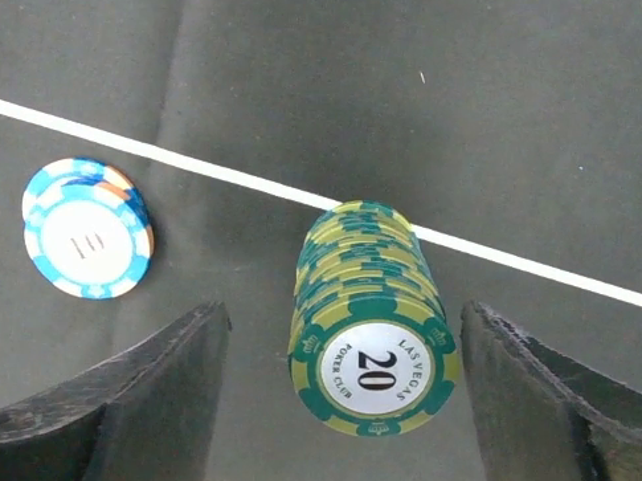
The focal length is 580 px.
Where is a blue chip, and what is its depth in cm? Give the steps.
Location: (89, 247)
Opposite edges: (29, 211), (146, 270)
Size in pixels = √((146 − 29)² + (270 − 211)²) = 131 px
Physical size ≈ 4.0 cm
Distance from the camera = focal length × physical size ÷ size in pixels = 580 × 4.0 ÷ 131 = 17.7 cm
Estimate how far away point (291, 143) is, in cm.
18.3
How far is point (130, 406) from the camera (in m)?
0.083
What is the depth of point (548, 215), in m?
0.192
